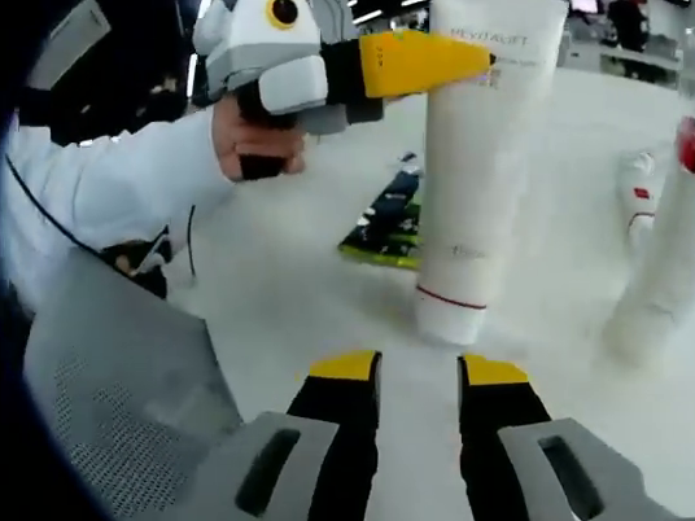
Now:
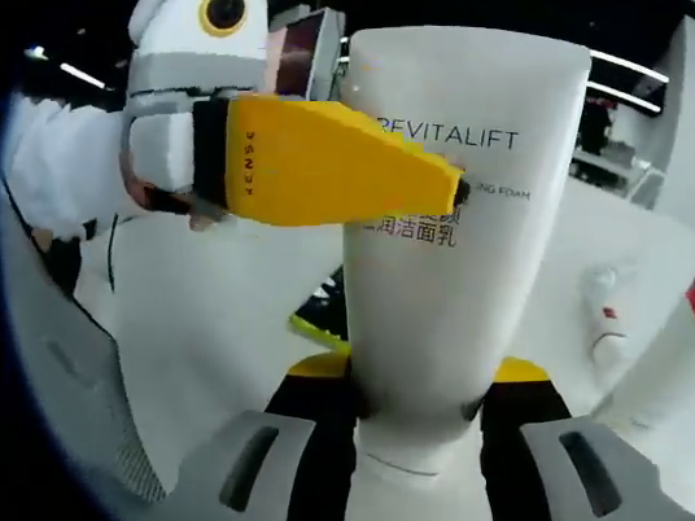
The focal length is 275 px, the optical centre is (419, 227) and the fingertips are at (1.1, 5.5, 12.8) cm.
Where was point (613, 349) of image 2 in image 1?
[646, 229]
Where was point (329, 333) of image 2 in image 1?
[373, 253]
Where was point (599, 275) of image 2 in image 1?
[633, 160]
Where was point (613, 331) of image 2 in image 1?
[645, 210]
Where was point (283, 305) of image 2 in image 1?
[333, 239]
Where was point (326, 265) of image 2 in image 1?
[367, 199]
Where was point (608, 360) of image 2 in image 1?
[642, 242]
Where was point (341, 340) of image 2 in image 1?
[380, 254]
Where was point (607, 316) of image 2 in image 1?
[638, 197]
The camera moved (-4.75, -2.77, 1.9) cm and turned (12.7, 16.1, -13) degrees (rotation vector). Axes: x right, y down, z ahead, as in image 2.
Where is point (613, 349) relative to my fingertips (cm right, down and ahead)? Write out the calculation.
In image 1: (646, 229)
Lens distortion: too large to triangulate
Depth: about 16.8 cm
Right of the camera: about 16.1 cm
Down from the camera: about 10.1 cm
Offset = (right, down, depth) - fingertips = (16.1, 10.1, 16.8) - (1.1, 5.5, 12.8) = (15.0, 4.6, 4.0) cm
Between the fingers? no
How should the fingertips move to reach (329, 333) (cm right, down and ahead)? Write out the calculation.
In image 1: (373, 253)
Lens distortion: too large to triangulate
Depth: about 19.0 cm
Right of the camera: about -6.8 cm
Down from the camera: about 8.1 cm
Offset = (right, down, depth) - fingertips = (-6.8, 8.1, 19.0) - (1.1, 5.5, 12.8) = (-7.9, 2.6, 6.2) cm
Between the fingers? no
